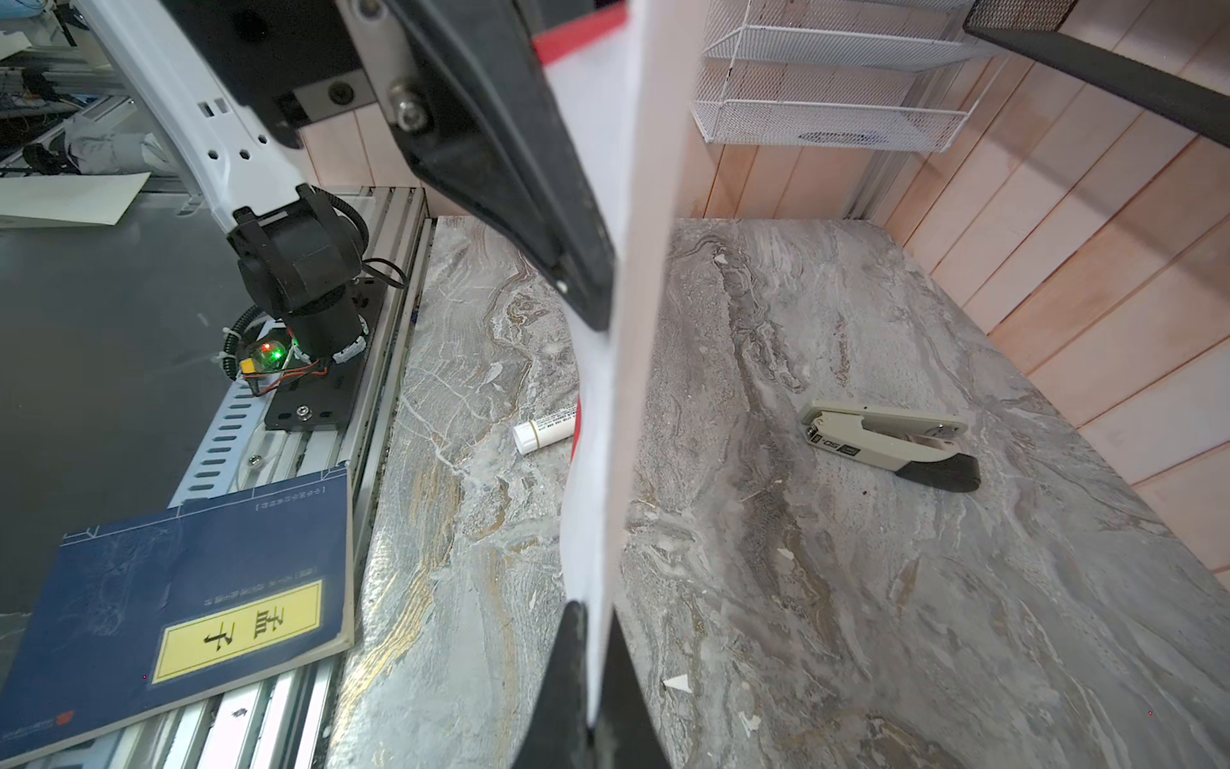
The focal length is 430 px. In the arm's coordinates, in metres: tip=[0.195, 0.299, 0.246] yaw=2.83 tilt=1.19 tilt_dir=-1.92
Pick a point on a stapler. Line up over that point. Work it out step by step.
Stapler: pixel (894, 439)
Spot straight below the gripper: (580, 622)
Offset right in the picture: about 0.307 m
Offset up in the picture: about 0.193 m
Picture right, in the arm's axes = (cos(yaw), sin(yaw)) = (cos(2.83), sin(2.83)) = (-0.952, 0.307)
Picture up, in the arm's axes = (-sin(yaw), cos(yaw)) = (-0.307, -0.952)
Move = offset right * picture right + offset up * picture up = 0.307 * (-0.952, 0.307) + 0.193 * (-0.307, -0.952) = (-0.352, -0.089) m
New position = tip + move = (0.195, 0.299) + (-0.352, -0.089) = (-0.157, 0.210) m
Length of the move = sqrt((-0.352)^2 + (-0.089)^2) = 0.363 m
Already lined up (within 0.02 m)? 0.363 >= 0.02, so no
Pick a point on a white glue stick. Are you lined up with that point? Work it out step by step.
White glue stick: pixel (535, 434)
Spot straight below the gripper: (580, 622)
Offset right in the picture: about -0.023 m
Offset up in the picture: about 0.190 m
Picture right, in the arm's axes = (cos(yaw), sin(yaw)) = (cos(2.83), sin(2.83)) = (-0.952, 0.307)
Picture up, in the arm's axes = (-sin(yaw), cos(yaw)) = (-0.307, -0.952)
Move = offset right * picture right + offset up * picture up = -0.023 * (-0.952, 0.307) + 0.190 * (-0.307, -0.952) = (-0.036, -0.188) m
New position = tip + move = (0.195, 0.299) + (-0.036, -0.188) = (0.159, 0.111) m
Length of the move = sqrt((-0.036)^2 + (-0.188)^2) = 0.191 m
Lined up (within 0.02 m)? 0.191 >= 0.02, so no
